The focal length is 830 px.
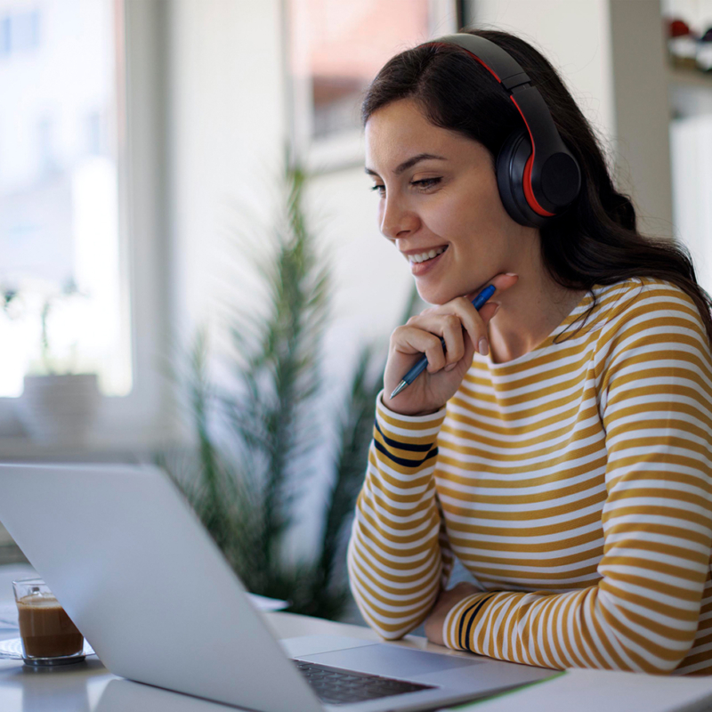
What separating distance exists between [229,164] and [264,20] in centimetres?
46

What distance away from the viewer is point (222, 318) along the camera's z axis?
2566mm

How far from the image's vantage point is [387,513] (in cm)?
102

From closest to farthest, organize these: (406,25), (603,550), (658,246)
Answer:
(603,550) < (658,246) < (406,25)

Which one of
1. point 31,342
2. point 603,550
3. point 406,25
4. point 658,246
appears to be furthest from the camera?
point 31,342

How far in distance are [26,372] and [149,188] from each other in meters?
0.88

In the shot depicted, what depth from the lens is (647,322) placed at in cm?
88

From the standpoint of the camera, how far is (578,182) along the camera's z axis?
970 millimetres

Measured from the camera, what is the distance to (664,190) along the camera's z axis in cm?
172

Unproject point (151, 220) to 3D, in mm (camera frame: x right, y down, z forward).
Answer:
(-724, -481, 2949)

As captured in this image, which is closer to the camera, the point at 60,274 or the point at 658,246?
the point at 658,246

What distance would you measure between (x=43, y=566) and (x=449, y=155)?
63 cm

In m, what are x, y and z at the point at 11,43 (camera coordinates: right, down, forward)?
(-1.12, -1.01, 2.70)

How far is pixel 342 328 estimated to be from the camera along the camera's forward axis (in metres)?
2.33

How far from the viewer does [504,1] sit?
1813mm

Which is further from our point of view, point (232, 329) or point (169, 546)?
point (232, 329)

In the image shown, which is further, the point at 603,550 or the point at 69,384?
the point at 69,384

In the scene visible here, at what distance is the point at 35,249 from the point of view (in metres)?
2.71

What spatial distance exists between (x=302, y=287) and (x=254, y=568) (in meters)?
0.73

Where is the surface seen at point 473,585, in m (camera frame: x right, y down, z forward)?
(0.14, 0.28, 1.00)

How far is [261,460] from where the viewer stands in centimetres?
219

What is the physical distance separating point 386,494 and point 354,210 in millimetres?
1394

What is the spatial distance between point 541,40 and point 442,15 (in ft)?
1.17
